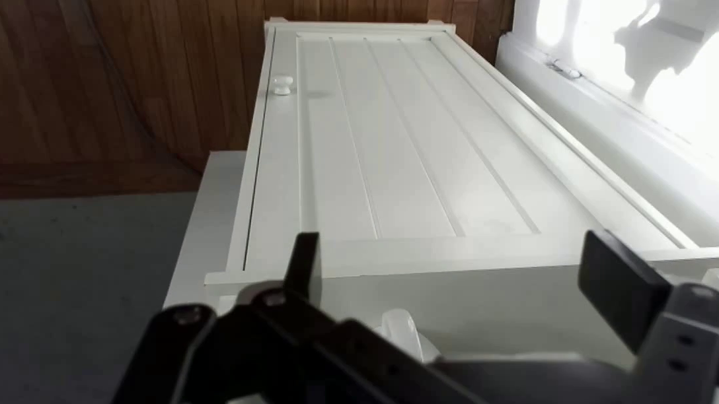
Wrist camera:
How far is the cabinet door at pixel (x=396, y=151) from me, looking through this camera? -> 21 inches
How far away from the viewer does point (x=308, y=34) sit? -> 39 inches
i need the depth for point (x=600, y=26) -> 30 inches
Depth to point (x=0, y=124), please. -> 45 inches
How far is the cabinet door at pixel (x=396, y=151) located from point (x=600, y=26)? -> 18 inches
Measure how far point (x=282, y=197) and point (x=73, y=138) are from each other. -> 39 inches
Compute the depth of point (x=165, y=9) in camera coordinates. -> 41 inches
